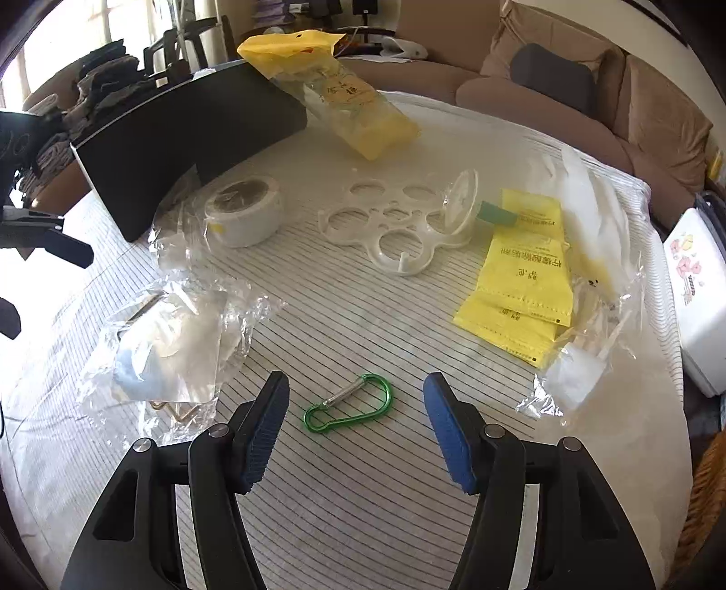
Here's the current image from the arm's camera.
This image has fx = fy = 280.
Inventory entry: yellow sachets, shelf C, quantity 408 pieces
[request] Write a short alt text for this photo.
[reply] Assorted small items spread out on a white striped cloth in front of a robot gripper.
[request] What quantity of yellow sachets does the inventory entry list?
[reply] The entry lists 408 pieces.
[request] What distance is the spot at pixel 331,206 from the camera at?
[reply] roughly 21cm
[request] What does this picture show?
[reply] A gripper's dark fingers reach over a white striped cloth holding several small items, including plastic packaging, yellow packets and a metal clip, with a brown sofa behind.
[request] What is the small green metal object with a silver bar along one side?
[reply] A carabiner
